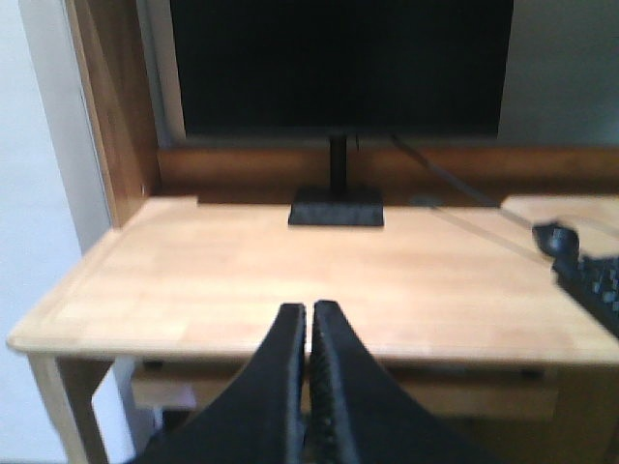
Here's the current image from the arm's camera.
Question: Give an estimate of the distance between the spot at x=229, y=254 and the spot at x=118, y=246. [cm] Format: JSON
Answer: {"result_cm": 18.0}

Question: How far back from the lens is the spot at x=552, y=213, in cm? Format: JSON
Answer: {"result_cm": 86.4}

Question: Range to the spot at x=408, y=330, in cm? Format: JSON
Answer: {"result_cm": 59.6}

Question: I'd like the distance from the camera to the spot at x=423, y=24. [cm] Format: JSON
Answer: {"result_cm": 73.7}

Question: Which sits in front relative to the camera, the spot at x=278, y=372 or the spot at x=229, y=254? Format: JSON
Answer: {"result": "spot at x=278, y=372"}

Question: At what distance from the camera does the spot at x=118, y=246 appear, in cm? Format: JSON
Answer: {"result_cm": 77.8}

